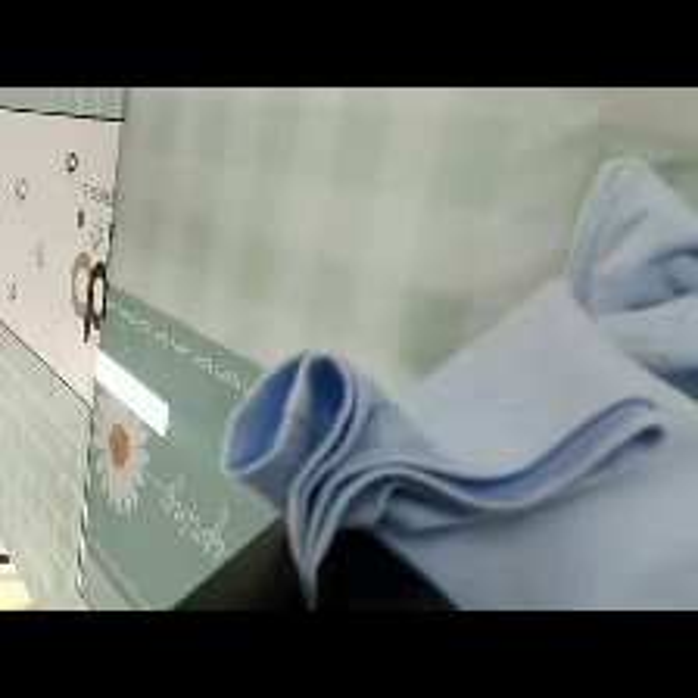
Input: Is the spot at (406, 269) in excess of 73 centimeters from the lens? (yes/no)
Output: No
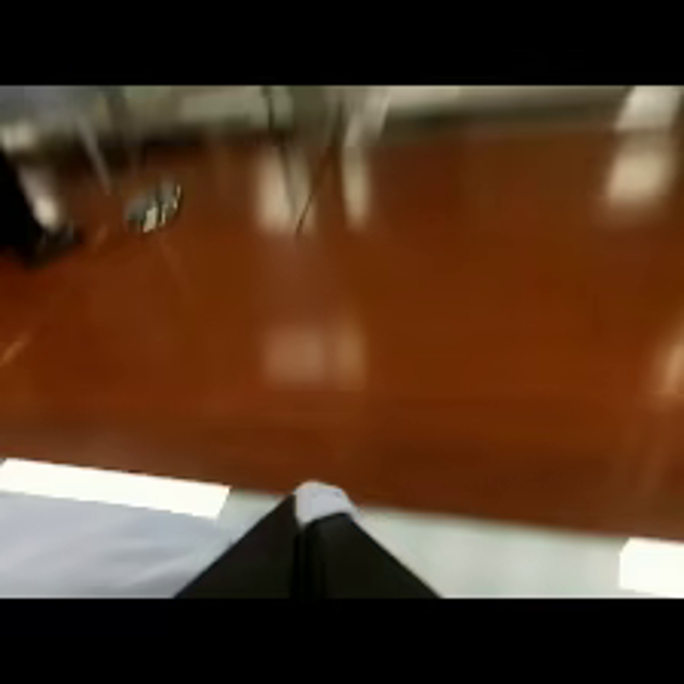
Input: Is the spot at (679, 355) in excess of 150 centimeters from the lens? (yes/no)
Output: No
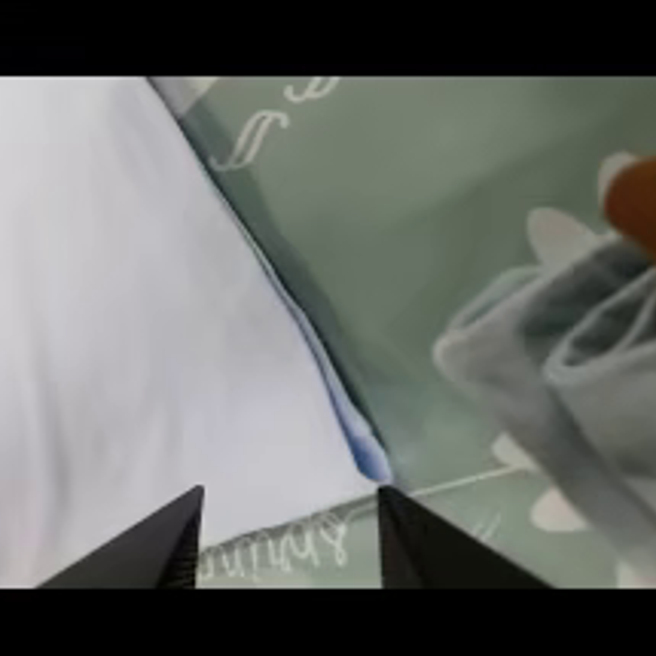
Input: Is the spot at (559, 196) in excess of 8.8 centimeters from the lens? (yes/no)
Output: Yes
